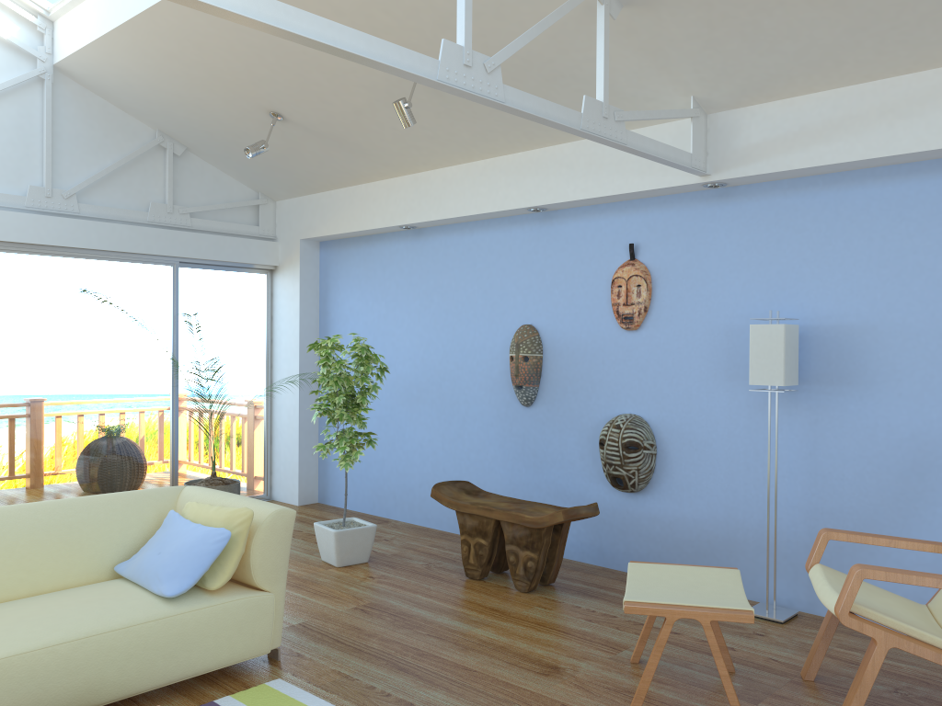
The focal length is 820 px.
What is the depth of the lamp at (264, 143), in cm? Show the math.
Endpoints: (280, 114), (249, 158)
True size ≈ 36.4 cm
Size in pixels = √((280 - 249)² + (158 - 114)²) = 54 px
Distance = focal length × true size / size in pixels = 820 × 36.4 / 54 = 552.7 cm
